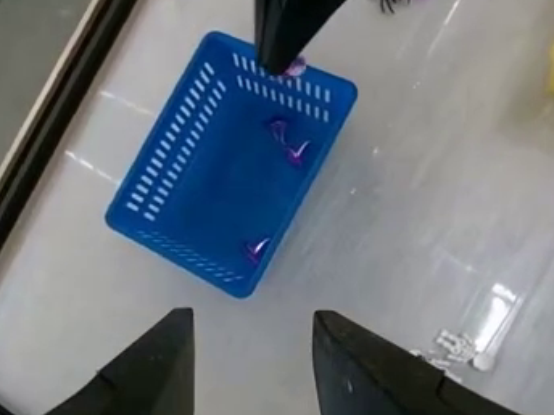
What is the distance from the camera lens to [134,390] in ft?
0.22

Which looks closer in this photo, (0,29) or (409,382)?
(409,382)

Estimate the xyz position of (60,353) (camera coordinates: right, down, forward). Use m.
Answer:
(-0.169, 0.113, 0.381)

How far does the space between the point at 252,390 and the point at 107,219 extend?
154 millimetres

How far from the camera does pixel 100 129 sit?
0.42 meters

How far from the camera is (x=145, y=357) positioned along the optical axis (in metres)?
0.08

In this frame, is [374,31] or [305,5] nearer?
[305,5]

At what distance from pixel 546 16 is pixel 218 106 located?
0.23 m

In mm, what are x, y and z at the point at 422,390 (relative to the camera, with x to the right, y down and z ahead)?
(20, 25, 73)

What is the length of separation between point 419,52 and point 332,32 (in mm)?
65

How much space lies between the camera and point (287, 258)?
1.232ft

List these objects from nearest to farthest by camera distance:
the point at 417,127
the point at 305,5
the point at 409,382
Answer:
the point at 409,382 < the point at 305,5 < the point at 417,127

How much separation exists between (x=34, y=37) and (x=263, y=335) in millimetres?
1442

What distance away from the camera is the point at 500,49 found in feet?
1.28

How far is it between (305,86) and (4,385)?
0.32 metres

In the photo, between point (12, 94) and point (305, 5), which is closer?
point (305, 5)

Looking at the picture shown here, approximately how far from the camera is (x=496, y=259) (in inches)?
14.05

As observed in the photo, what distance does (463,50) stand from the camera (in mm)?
394

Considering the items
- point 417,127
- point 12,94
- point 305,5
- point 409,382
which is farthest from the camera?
point 12,94

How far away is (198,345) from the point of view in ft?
1.21

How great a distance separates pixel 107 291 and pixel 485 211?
0.905 feet

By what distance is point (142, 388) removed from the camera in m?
0.07

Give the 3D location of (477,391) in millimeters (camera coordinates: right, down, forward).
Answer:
(125, 116, 338)
